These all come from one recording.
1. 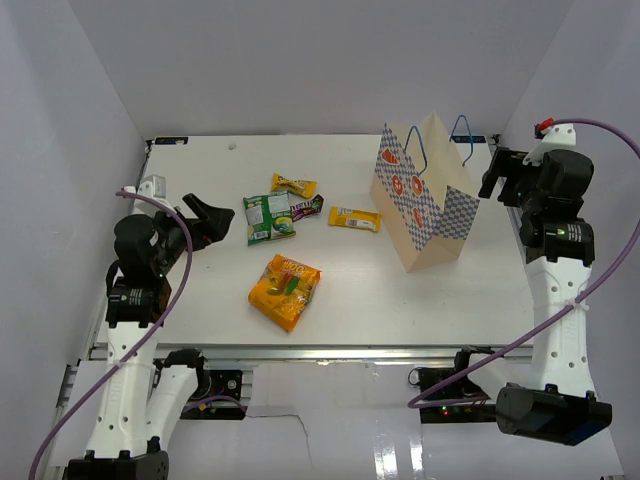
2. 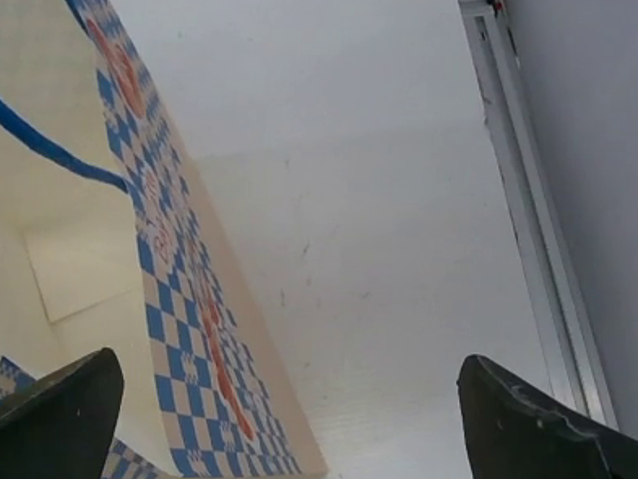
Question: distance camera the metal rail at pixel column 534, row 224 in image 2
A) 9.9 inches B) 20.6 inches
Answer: B

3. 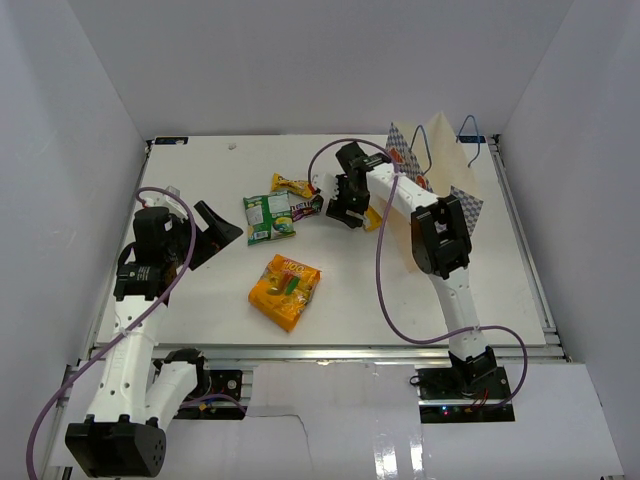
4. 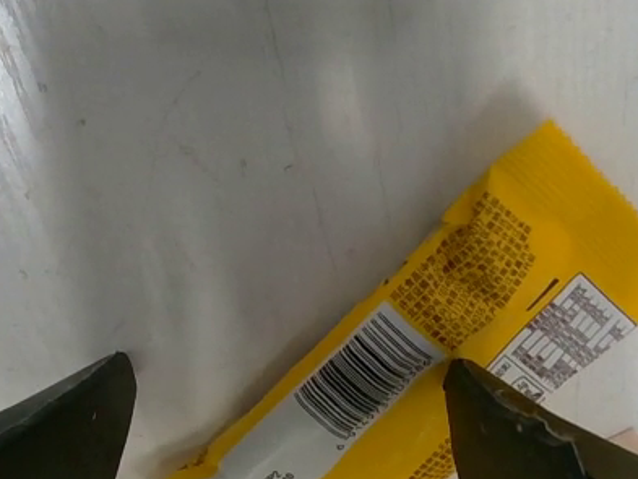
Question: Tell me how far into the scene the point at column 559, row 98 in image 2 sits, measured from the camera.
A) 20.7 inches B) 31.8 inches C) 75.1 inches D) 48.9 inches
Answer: A

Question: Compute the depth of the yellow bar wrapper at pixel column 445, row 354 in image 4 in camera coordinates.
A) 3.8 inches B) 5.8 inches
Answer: B

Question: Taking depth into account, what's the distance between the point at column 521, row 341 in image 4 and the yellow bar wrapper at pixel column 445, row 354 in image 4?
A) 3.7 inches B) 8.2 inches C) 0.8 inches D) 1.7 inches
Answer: C

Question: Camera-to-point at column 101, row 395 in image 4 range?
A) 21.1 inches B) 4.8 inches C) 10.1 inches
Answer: B

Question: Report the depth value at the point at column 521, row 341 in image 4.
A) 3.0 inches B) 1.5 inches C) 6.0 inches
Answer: C

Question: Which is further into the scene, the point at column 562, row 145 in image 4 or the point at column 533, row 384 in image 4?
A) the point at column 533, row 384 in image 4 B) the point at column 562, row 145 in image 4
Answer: A

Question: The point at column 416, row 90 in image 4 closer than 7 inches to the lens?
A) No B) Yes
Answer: B

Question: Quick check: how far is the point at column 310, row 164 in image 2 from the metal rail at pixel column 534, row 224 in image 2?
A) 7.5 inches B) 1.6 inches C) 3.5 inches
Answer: A

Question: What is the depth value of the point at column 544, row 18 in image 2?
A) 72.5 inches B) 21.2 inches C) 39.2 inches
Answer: B

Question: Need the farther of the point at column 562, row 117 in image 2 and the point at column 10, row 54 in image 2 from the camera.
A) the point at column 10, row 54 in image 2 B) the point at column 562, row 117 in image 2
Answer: B

